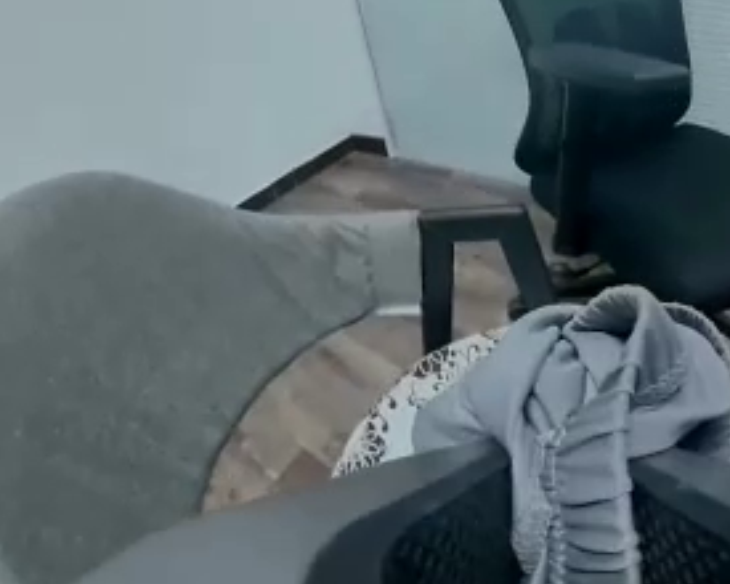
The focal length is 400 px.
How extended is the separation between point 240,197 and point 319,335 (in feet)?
5.294

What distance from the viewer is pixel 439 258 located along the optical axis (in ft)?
1.378

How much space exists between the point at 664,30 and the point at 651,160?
1.078ft

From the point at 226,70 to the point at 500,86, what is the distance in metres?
1.102

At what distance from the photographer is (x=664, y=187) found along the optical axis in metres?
0.549

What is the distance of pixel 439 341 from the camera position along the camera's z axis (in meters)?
0.504

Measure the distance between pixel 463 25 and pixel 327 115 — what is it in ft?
2.948

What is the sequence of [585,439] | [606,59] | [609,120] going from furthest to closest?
[609,120], [606,59], [585,439]

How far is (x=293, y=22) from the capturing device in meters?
1.604

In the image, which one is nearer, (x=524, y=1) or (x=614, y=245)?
(x=614, y=245)

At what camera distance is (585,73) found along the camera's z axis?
32.3 cm

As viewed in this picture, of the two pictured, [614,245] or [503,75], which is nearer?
[614,245]

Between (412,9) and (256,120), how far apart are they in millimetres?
825

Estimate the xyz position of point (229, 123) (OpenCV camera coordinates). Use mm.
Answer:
(-603, -678, 1719)

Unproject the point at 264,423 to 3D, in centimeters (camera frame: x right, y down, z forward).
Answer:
(-27.8, 34.5, 114.1)

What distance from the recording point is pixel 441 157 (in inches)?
68.30

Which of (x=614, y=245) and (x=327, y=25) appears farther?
(x=327, y=25)

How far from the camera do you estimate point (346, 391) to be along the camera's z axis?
111.5 cm

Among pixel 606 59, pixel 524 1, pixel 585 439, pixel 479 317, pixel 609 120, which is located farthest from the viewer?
pixel 479 317

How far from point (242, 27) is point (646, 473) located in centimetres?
190.1

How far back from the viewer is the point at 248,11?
149.6 cm

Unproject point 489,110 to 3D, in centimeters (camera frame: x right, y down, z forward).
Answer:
(42.1, -67.6, 135.2)

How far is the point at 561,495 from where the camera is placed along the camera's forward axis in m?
0.087
